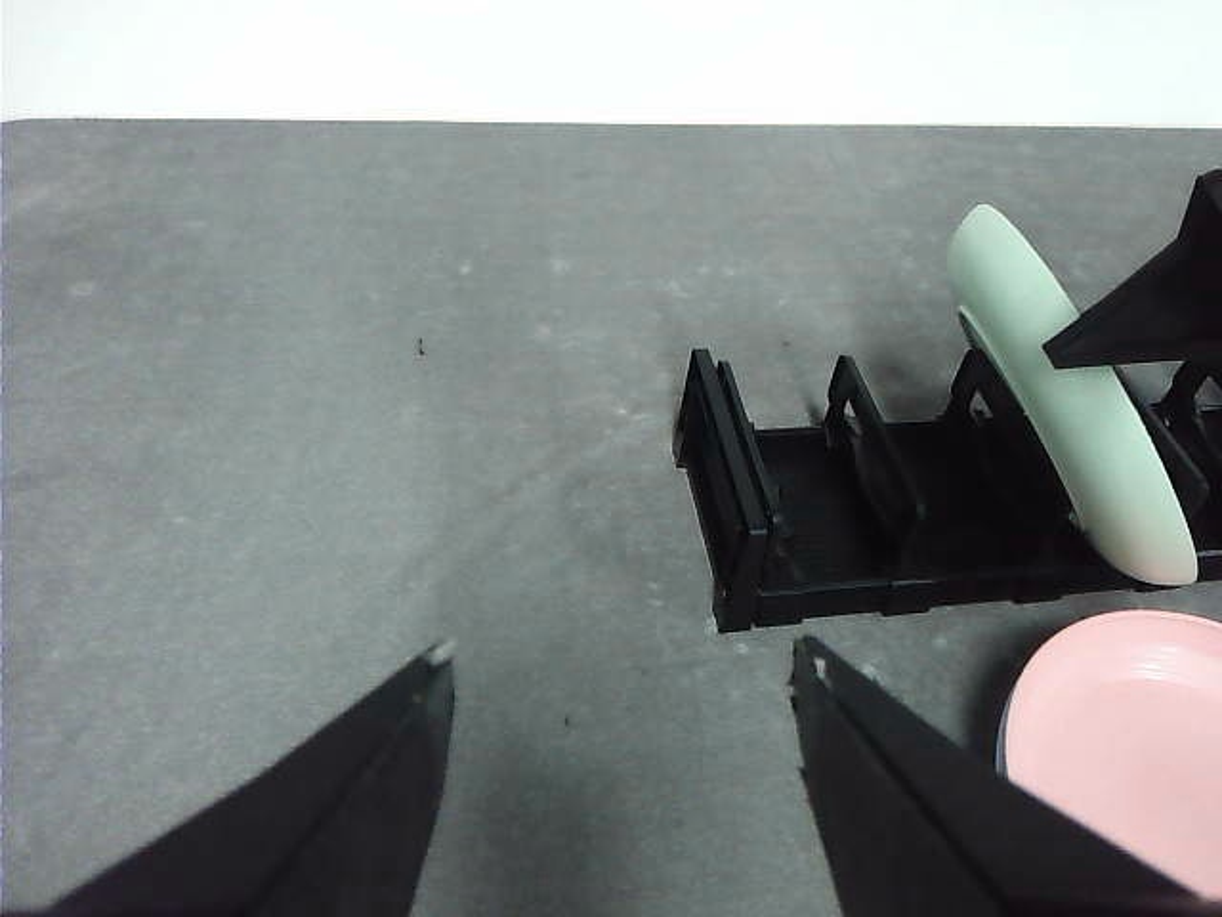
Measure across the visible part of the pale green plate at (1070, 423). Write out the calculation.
Actual span ≈ 18.0 cm
Edges: (963, 220), (1174, 586)
Span in pixels = √((1174 - 963)² + (586 - 220)²) = 422 px
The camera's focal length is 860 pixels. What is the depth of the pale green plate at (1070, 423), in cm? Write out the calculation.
Depth = focal length · actual span / span in pixels = 860 · 18.0 / 422 = 36.7 cm
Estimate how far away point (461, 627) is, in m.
0.408
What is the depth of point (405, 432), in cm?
48.7
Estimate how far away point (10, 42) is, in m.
0.626
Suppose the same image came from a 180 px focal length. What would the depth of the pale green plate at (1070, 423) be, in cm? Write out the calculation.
Depth = focal length · actual span / span in pixels = 180 · 18.0 / 422 = 7.7 cm
